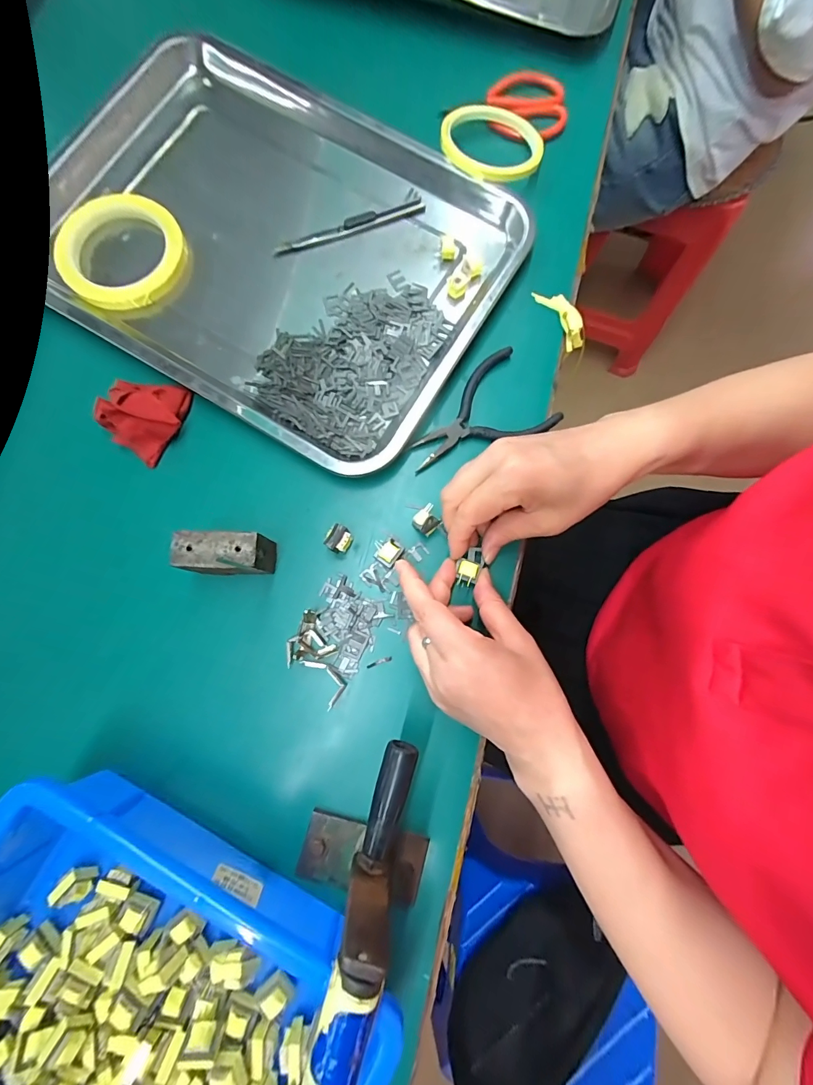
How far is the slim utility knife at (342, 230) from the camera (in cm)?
35.9
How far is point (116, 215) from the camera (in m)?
0.335
